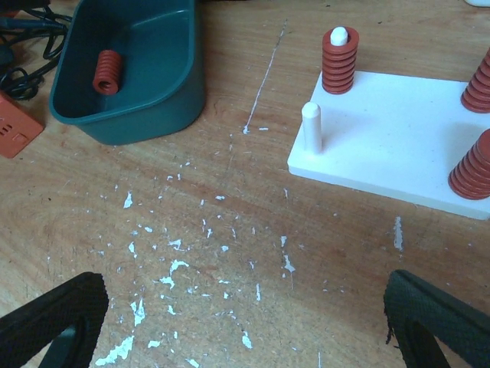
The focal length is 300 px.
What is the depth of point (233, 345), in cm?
22.5
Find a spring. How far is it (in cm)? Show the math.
Position in the image: (107, 71)
Endpoints: (104, 94), (111, 50)
Apparent span = √((111 - 104)² + (94 - 50)²) = 45 px
Physical span ≈ 6.0 cm
Depth = focal length × physical span / apparent span = 300 × 6.0 / 45 = 40.0 cm
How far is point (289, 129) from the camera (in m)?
0.300
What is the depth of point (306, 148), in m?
0.260
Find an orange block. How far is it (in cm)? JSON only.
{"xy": [15, 126], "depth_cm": 36.6}
